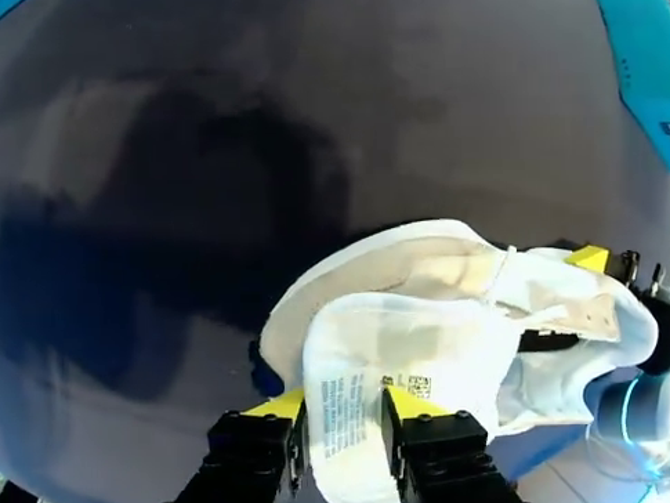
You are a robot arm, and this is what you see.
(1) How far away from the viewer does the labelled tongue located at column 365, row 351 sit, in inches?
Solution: Close to 4.2 in.
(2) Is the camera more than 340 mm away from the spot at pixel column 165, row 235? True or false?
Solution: false
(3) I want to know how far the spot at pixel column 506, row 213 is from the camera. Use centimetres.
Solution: Estimated at 19.0 cm.
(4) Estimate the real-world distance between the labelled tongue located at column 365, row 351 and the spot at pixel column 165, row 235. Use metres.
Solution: Looks like 0.122 m.
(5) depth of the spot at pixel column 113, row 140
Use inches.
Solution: Roughly 4.8 in from the viewpoint.
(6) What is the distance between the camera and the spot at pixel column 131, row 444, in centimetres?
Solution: That's 16.1 cm.
